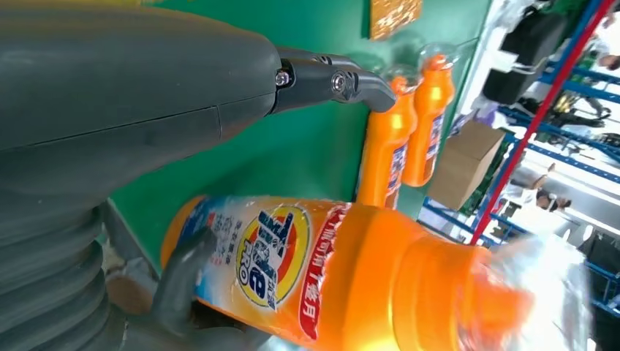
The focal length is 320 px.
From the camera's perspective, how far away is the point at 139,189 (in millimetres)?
256

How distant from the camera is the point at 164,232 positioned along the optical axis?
0.293 m

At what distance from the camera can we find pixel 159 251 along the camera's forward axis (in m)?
0.298
